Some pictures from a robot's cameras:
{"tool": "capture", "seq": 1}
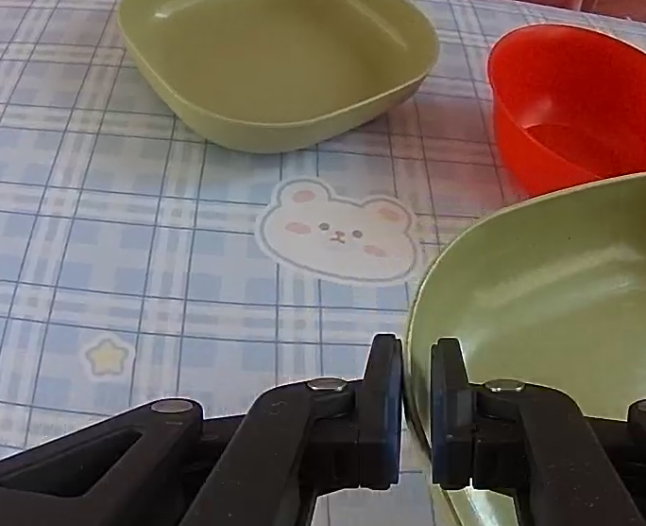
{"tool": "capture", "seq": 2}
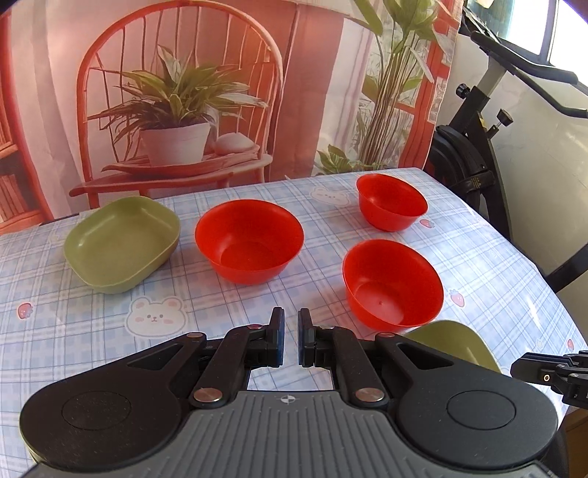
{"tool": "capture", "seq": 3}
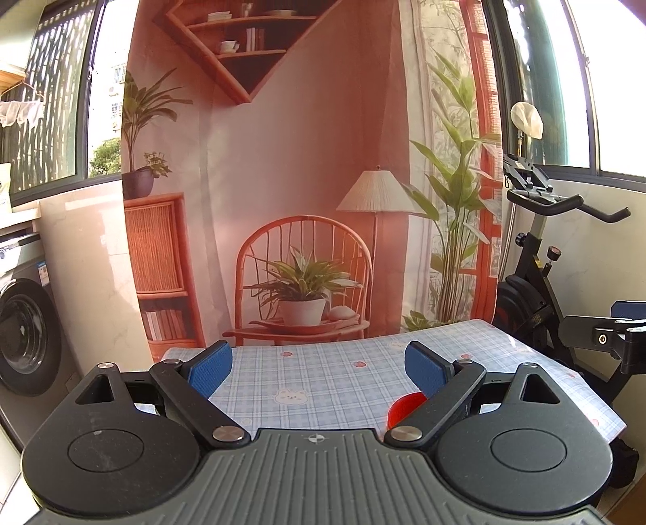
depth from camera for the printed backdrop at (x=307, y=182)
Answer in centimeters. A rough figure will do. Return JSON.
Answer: {"result_cm": 80}
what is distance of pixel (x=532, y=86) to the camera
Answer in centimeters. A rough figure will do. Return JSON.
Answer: {"result_cm": 111}
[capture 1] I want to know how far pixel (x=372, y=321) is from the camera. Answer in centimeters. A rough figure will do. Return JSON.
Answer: {"result_cm": 27}
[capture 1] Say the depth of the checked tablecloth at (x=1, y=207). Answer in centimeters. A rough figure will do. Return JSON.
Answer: {"result_cm": 28}
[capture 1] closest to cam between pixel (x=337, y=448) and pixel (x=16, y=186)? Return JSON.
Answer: {"result": "pixel (x=337, y=448)"}
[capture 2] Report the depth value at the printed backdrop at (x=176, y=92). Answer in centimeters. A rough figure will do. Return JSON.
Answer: {"result_cm": 41}
